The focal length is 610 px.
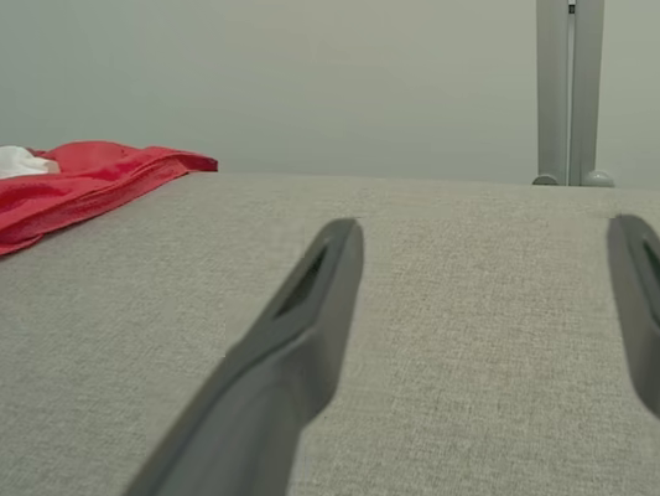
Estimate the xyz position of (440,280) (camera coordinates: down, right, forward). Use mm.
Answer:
(19, 63, 349)

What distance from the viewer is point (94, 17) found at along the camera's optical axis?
2.885 ft

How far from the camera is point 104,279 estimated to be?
41.6 cm

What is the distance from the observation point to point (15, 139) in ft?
3.485

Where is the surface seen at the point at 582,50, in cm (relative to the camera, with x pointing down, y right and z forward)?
(-22.4, 28.4, 64.0)

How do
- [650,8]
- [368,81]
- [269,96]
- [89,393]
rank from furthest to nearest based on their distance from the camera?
[269,96] > [368,81] > [650,8] > [89,393]

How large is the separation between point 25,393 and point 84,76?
27.87 inches

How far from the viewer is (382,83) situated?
2.482 feet

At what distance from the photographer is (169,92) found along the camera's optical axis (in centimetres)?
89.4

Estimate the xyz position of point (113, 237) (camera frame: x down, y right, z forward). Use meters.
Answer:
(-0.009, -0.147, 0.469)

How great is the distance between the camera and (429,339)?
1.017 ft

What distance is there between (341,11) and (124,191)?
1.172 feet

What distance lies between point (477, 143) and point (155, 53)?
453mm

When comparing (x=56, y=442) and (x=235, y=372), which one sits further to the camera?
(x=56, y=442)

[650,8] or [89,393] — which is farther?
[650,8]

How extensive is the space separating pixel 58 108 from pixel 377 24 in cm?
53.0

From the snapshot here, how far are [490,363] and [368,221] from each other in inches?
6.66

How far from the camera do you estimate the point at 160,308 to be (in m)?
0.380

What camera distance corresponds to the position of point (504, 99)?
2.306 feet

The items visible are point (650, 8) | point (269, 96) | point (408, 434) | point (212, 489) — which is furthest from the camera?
point (269, 96)

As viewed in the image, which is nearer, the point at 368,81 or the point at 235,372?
the point at 235,372

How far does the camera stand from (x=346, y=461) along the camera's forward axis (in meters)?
0.261

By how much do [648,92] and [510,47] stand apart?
6.59 inches
